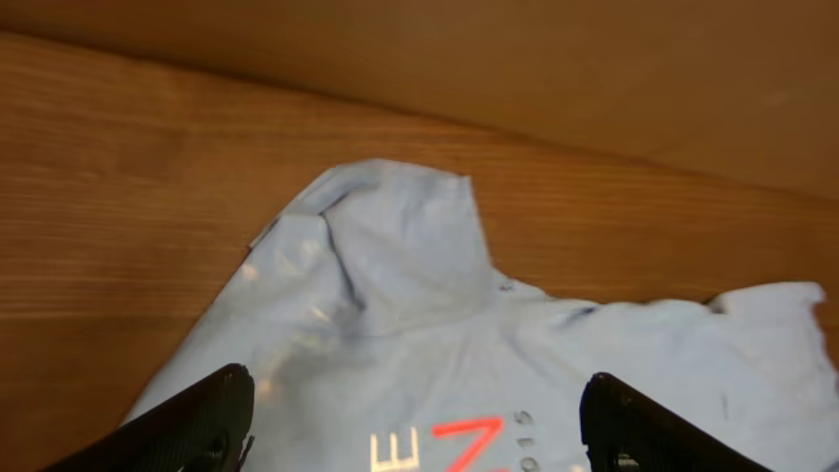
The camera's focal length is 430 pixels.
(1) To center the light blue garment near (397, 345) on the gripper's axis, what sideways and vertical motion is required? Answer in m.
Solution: Left by 0.015 metres / down by 0.124 metres.
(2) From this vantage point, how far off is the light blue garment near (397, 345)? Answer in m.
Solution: 0.294 metres.
